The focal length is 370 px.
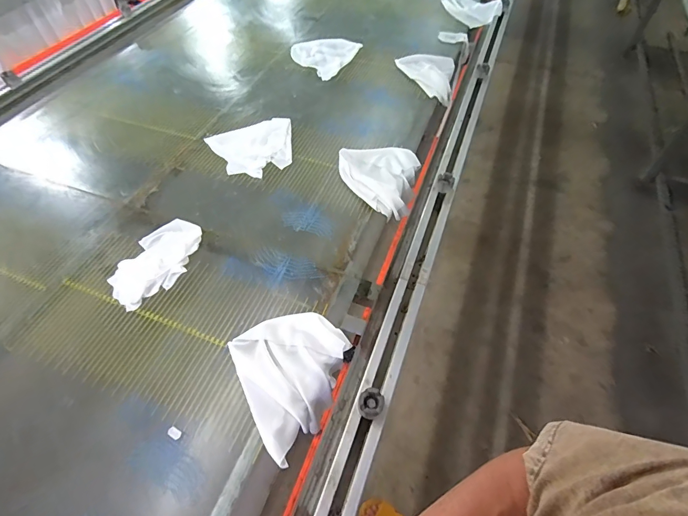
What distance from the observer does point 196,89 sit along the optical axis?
1.122 m

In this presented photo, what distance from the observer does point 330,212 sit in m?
0.822

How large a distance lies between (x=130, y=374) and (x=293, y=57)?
1.055m

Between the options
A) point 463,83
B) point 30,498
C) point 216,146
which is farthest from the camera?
point 463,83

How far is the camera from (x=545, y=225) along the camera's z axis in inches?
69.50

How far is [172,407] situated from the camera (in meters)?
0.584

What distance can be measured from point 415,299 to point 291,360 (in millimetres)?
239

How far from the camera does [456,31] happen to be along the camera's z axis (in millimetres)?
1300

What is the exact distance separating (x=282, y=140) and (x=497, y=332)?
109.5cm

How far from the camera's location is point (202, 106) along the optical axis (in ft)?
3.526

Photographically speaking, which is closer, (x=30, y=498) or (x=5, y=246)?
(x=30, y=498)

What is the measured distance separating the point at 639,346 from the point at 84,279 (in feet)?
6.006

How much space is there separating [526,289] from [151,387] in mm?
1454

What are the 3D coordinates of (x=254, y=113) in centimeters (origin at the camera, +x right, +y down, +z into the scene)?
(-25.2, -40.9, 104.9)

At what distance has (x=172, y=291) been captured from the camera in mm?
708

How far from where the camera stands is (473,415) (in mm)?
1267

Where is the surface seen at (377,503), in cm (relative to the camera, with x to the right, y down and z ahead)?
(10.2, 74.6, 112.7)

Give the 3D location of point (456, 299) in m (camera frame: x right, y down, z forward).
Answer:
(0.475, 0.174, 1.566)

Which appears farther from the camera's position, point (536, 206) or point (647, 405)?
point (536, 206)

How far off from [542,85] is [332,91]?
197.6cm

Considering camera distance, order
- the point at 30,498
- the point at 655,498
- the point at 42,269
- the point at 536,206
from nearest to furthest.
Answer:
the point at 655,498 < the point at 30,498 < the point at 42,269 < the point at 536,206

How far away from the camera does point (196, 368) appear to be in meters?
0.622

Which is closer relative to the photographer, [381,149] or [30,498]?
[30,498]
